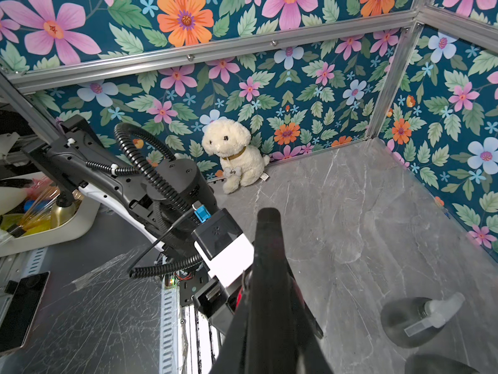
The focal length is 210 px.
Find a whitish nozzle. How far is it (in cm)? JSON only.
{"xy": [441, 309], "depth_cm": 32.4}
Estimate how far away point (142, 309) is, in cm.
52.0
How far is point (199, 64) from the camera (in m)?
0.540
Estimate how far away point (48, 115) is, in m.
0.516
